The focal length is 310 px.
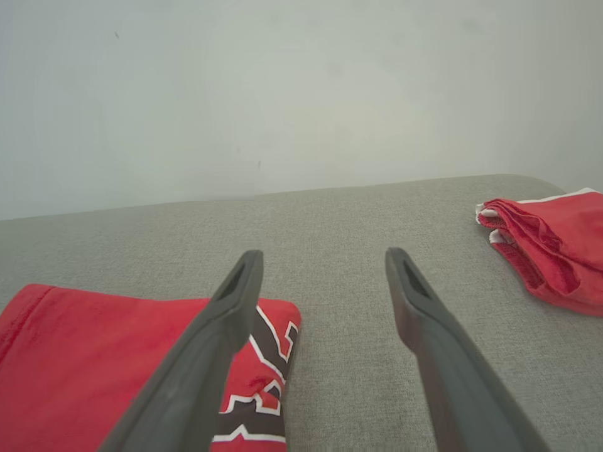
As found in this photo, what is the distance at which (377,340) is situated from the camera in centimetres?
21.7

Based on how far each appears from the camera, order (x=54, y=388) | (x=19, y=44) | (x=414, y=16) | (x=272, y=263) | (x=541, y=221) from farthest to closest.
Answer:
(x=19, y=44) → (x=414, y=16) → (x=272, y=263) → (x=541, y=221) → (x=54, y=388)

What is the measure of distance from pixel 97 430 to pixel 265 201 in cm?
32.9

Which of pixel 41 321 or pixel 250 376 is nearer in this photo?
pixel 250 376

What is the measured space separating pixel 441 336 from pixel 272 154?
59.1 cm

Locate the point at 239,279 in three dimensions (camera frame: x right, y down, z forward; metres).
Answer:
(-0.019, 0.017, 0.097)

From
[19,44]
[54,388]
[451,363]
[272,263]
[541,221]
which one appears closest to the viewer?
[451,363]

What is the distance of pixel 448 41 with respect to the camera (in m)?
0.513

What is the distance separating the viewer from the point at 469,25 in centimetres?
50.0

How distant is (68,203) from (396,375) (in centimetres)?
77.8

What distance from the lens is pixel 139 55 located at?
0.566m

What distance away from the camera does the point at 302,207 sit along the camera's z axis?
16.60 inches

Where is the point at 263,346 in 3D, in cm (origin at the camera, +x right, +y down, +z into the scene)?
(-2.4, 7.5, 19.0)

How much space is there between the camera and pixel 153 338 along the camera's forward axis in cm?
21.6

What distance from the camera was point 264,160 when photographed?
0.636 m

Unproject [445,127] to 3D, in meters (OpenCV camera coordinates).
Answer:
(0.273, -0.190, 0.577)

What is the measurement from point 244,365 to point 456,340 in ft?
0.472

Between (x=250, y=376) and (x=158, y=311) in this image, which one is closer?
(x=250, y=376)

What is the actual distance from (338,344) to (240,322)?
6.05 inches

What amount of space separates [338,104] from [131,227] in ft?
1.295

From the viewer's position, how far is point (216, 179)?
664 mm

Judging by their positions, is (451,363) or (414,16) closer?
(451,363)

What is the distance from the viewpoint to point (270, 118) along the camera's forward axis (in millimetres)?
597
